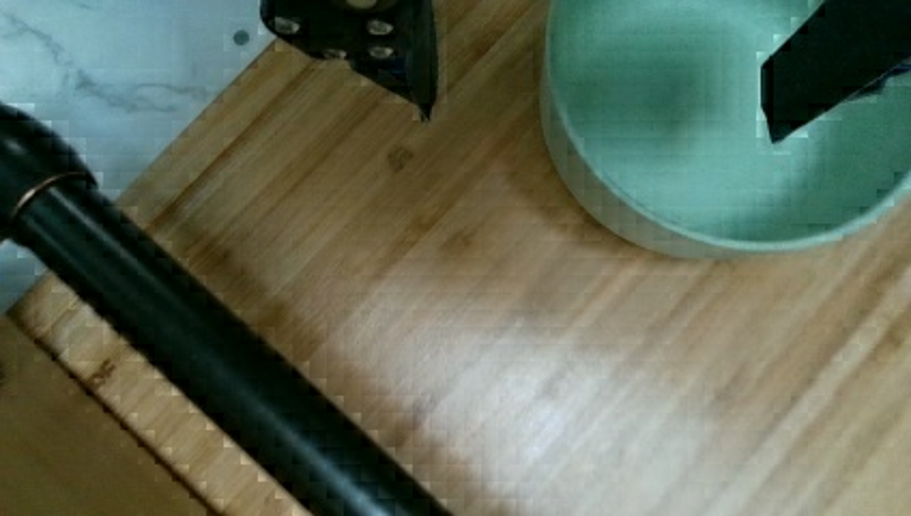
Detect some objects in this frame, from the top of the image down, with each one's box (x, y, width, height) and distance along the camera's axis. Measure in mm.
1. light green bowl: [541, 0, 370, 258], 235 mm
2. black tube: [9, 170, 438, 346], 155 mm

